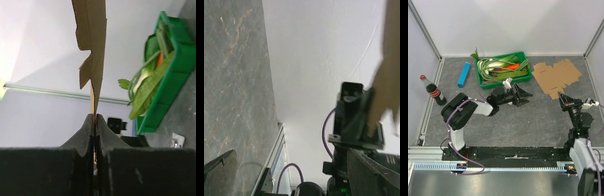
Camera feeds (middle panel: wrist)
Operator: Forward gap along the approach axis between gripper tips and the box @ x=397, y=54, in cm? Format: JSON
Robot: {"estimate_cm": 7.9}
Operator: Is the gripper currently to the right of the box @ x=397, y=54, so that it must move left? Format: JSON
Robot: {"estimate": false}
